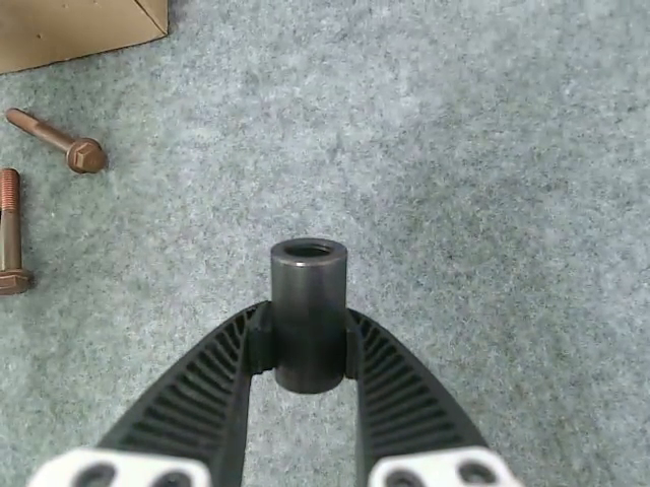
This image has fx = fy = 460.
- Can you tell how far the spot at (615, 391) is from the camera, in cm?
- Roughly 19.9 centimetres
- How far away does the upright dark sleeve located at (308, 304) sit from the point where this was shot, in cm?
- Roughly 11.7 centimetres
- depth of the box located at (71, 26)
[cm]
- Roughly 25.3 centimetres
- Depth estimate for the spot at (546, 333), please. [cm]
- Roughly 20.8 centimetres
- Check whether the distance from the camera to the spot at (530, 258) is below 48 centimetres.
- Yes
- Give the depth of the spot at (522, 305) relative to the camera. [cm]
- Roughly 21.2 centimetres
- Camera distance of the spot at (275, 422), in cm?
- Roughly 21.9 centimetres
